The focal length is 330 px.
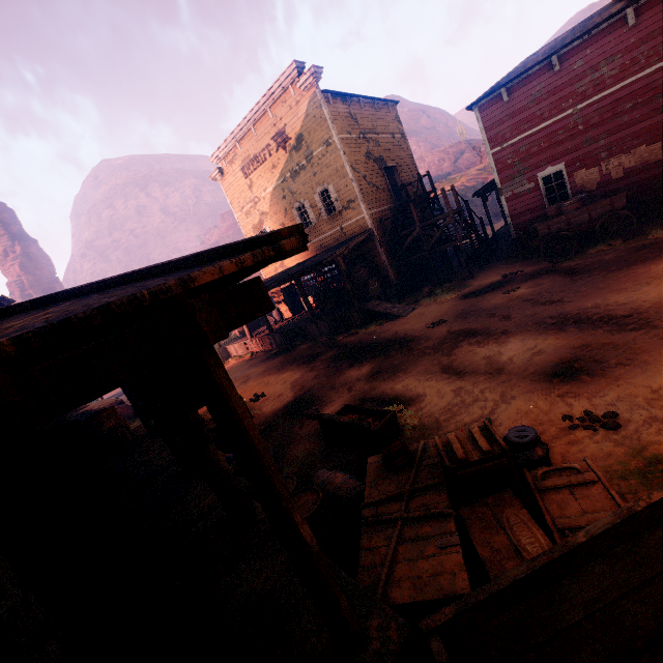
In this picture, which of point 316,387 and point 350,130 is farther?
point 350,130

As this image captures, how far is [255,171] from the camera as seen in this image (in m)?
20.8

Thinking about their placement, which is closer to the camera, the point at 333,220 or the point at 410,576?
the point at 410,576

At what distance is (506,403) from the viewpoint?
5988mm

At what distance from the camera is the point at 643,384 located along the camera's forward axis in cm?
500

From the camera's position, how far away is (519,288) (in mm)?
11750

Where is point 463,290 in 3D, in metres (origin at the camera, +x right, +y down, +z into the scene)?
(5.86, -1.82, 14.71)

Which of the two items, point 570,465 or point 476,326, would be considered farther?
point 476,326

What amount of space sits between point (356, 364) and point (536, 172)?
11.4m

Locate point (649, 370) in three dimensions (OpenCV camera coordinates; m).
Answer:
(5.04, 0.62, 5.26)

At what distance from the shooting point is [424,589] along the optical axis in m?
2.71

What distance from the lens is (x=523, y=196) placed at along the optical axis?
14.7 m

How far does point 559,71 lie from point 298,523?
17.5 m

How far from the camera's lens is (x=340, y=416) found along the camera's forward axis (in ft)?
20.1

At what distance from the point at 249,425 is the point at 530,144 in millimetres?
16951

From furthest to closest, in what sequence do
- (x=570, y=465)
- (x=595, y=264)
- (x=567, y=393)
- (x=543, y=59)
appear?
(x=543, y=59), (x=595, y=264), (x=567, y=393), (x=570, y=465)

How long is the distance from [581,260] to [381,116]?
14821mm

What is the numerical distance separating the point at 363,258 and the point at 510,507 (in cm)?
1648

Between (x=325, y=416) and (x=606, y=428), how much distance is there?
14.2 ft

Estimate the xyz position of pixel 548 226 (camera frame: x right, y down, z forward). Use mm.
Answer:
(8107, -3928, 12383)

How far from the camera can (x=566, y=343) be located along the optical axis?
23.1 feet

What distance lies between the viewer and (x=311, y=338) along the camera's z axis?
18.2m

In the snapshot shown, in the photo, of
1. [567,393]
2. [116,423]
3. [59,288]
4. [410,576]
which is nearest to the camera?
[410,576]
